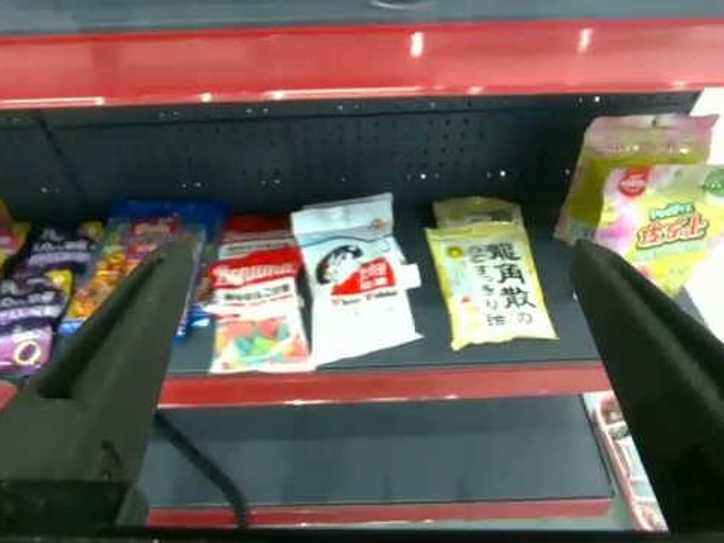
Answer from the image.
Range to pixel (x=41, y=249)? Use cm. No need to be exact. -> ~72 centimetres.
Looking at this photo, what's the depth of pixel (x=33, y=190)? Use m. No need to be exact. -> ~0.73 metres.
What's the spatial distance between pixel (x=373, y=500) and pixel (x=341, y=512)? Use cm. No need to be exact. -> ~6 centimetres.
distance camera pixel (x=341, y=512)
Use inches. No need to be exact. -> ~35 inches.
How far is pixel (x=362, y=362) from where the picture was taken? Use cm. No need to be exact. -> ~61 centimetres.
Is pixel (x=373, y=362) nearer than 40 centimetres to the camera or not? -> No.
